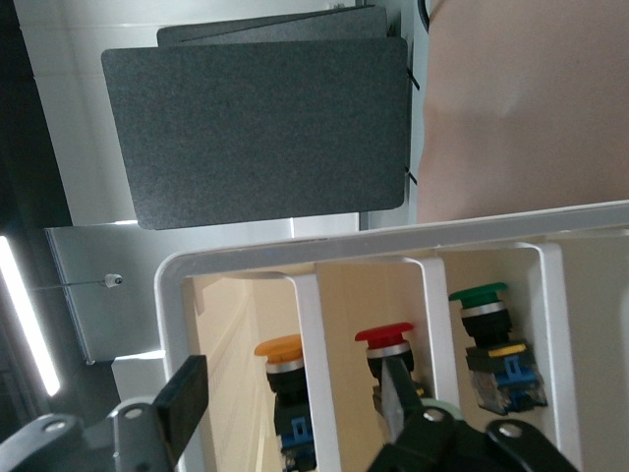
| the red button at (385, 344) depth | 241 millimetres |
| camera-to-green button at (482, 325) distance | 246 millimetres |
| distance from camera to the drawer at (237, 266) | 183 millimetres |
